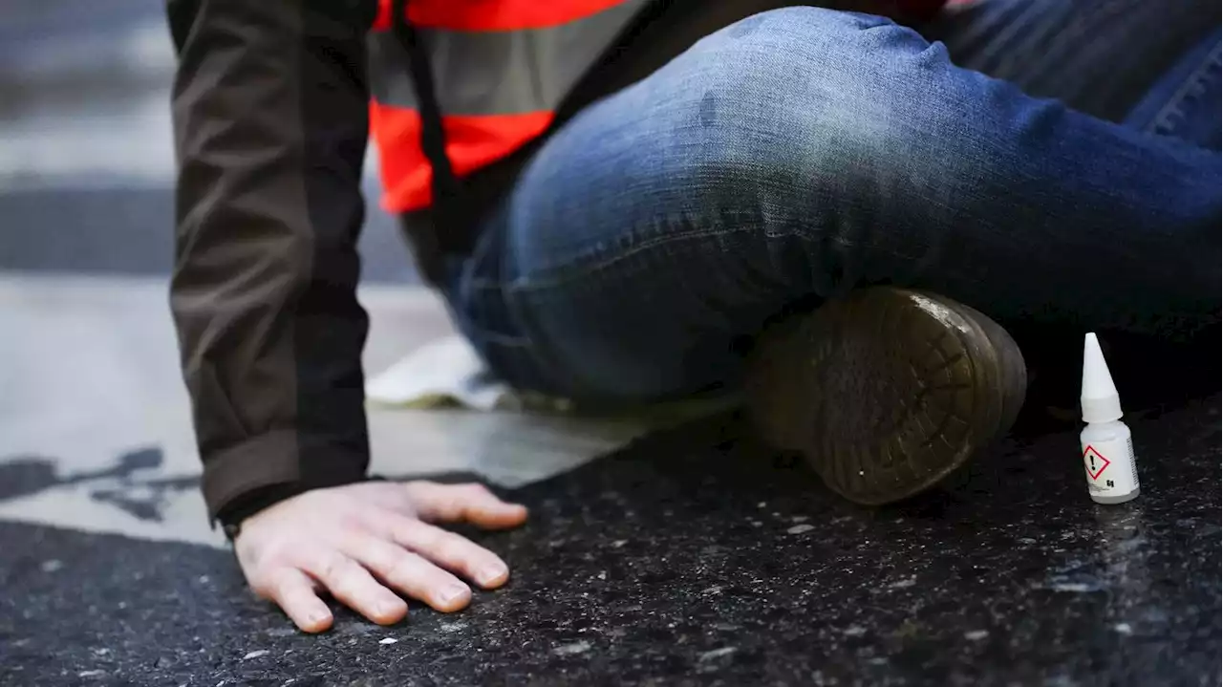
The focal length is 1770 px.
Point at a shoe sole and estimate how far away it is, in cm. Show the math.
Location: (886, 390)
Endpoints: (749, 397), (1025, 380)
Size in pixels = sqrt((1025 - 749)**2 + (397 - 380)**2) = 277 px
True size ~ 16.7 cm
Depth = focal length * true size / size in pixels = 1770 * 16.7 / 277 = 106.7 cm
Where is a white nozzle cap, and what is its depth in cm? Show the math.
Location: (1097, 385)
Endpoints: (1088, 333), (1104, 420)
Size in pixels = sqrt((1104 - 1088)**2 + (420 - 333)**2) = 88 px
True size ~ 5.1 cm
Depth = focal length * true size / size in pixels = 1770 * 5.1 / 88 = 102.6 cm
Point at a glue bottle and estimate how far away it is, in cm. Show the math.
Location: (1104, 433)
Endpoints: (1088, 333), (1116, 503)
Size in pixels = sqrt((1116 - 1088)**2 + (503 - 333)**2) = 172 px
True size ~ 10.0 cm
Depth = focal length * true size / size in pixels = 1770 * 10.0 / 172 = 102.9 cm
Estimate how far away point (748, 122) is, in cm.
106.6
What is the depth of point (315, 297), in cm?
119.3
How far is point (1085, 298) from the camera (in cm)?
111.2
